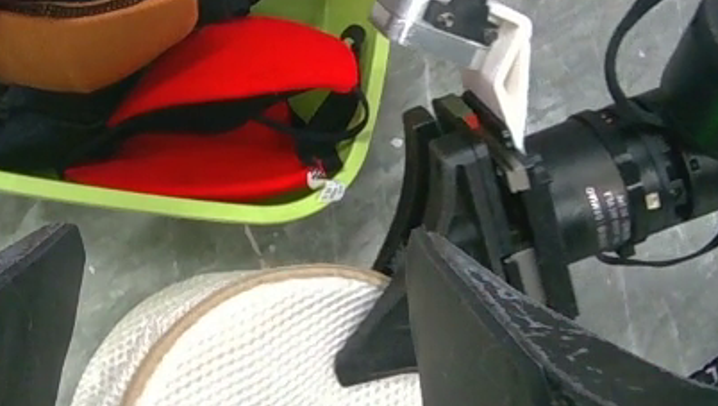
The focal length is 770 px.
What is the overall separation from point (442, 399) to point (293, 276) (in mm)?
229

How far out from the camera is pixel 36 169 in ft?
1.277

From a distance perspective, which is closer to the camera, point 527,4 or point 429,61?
point 429,61

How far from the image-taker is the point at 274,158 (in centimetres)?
40.7

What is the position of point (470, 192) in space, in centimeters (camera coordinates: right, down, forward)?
(4.1, -0.5, 29.6)

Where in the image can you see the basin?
(270, 9)

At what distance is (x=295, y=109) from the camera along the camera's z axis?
0.462 m

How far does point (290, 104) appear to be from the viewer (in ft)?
1.510

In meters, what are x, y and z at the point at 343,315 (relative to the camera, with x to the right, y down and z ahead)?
(-0.008, 0.050, 0.353)

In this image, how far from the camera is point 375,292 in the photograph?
13.80 inches

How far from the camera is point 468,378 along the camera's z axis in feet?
0.346

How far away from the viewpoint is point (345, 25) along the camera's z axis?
46.8cm

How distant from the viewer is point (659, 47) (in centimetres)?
61.1

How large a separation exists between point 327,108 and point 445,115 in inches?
4.44

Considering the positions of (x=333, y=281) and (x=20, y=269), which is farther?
(x=333, y=281)

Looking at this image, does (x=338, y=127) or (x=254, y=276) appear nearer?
(x=254, y=276)

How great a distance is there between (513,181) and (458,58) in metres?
0.050

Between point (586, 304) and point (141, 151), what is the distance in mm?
308

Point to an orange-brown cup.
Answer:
(74, 38)

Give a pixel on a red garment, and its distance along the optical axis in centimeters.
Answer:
(217, 83), 36.5 centimeters
